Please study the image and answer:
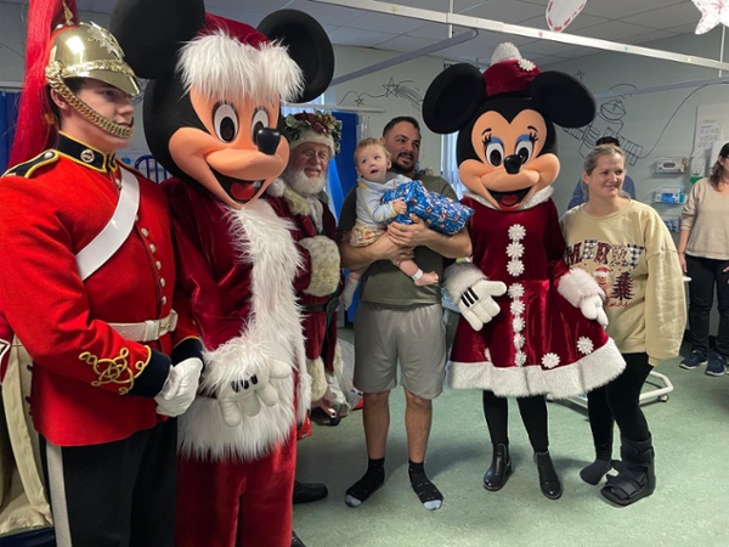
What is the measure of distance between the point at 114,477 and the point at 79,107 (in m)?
0.77

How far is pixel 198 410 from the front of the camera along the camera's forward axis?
1.41 meters

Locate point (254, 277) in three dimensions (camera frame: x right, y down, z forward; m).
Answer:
(-0.28, 0.01, 1.42)

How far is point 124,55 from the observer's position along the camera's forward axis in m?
1.26

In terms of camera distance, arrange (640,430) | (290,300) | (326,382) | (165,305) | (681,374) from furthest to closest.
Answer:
(681,374) → (640,430) → (326,382) → (290,300) → (165,305)

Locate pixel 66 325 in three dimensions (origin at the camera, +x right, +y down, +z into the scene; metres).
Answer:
(-0.56, 0.10, 1.04)

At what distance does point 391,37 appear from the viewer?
491 cm

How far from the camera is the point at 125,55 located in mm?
1285

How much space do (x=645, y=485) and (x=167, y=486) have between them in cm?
192

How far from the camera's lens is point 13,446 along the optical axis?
3.75 ft

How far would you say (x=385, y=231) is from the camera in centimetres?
205

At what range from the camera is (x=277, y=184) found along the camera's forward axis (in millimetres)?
1628

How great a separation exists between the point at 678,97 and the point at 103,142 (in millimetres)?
4977

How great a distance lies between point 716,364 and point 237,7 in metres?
4.18

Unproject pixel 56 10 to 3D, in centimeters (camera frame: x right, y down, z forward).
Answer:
(-64, -55, 116)

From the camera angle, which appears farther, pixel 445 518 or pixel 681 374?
pixel 681 374

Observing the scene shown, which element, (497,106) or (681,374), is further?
(681,374)

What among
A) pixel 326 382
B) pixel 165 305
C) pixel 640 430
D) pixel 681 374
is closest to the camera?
pixel 165 305

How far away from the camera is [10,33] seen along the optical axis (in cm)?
399

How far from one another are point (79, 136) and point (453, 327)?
333cm

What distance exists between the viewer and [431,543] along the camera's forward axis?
2.00 meters

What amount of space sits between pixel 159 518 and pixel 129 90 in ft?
3.26

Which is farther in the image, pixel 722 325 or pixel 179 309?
pixel 722 325
